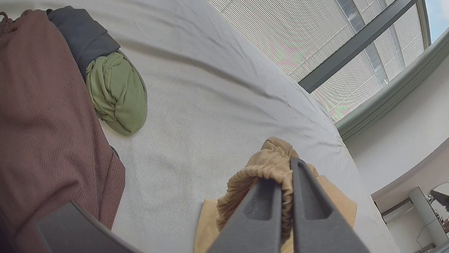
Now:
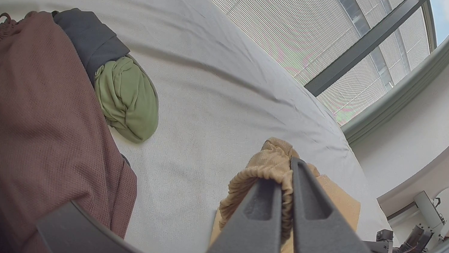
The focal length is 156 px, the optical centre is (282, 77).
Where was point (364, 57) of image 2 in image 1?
[359, 53]
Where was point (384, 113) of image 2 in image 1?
[378, 109]
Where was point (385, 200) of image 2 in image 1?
[380, 196]
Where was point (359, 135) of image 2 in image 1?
[354, 132]
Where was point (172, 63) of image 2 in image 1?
[162, 59]
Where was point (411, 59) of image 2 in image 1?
[406, 56]
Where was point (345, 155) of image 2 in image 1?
[338, 151]
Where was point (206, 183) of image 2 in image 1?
[193, 176]
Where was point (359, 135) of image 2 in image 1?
[353, 132]
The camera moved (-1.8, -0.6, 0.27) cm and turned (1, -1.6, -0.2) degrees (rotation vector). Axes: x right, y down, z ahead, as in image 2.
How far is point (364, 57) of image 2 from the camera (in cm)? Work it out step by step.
Match in image 1: (359, 53)
Lens distortion: too large to triangulate
Depth: about 141.0 cm
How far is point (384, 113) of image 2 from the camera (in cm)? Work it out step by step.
Match in image 1: (378, 109)
Lens distortion: too large to triangulate
Depth: about 169.1 cm
